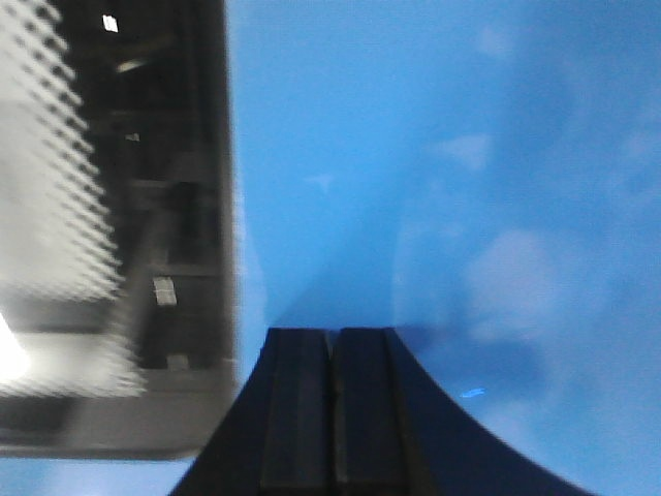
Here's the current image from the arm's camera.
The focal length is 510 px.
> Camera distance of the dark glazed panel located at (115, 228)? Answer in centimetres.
Looks like 10.6 cm.
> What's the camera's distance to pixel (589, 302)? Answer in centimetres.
Pixel (589, 302) sits about 10.8 cm away.
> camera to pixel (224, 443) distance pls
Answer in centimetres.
Approximately 7.2 cm.
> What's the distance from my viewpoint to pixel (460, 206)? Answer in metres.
0.098 m or so.
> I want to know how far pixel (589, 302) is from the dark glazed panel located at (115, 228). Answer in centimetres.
That's roughly 10.0 cm.
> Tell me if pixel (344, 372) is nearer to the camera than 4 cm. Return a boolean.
false
